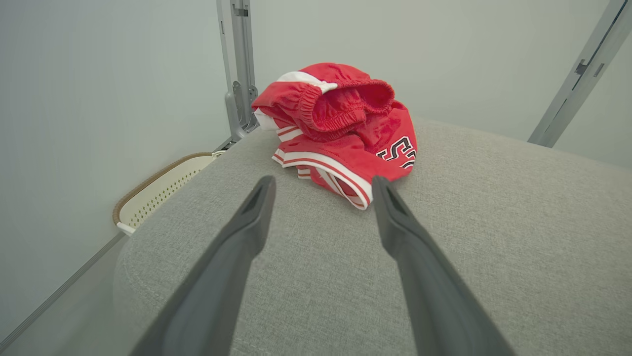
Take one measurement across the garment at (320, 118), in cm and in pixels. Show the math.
True span ~ 20.4 cm
Edges: (264, 90), (412, 165)
Span in pixels = sqrt((412 - 264)**2 + (165 - 90)**2) = 166 px
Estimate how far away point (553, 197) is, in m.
0.301
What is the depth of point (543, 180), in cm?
33.1
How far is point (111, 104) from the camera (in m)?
0.467
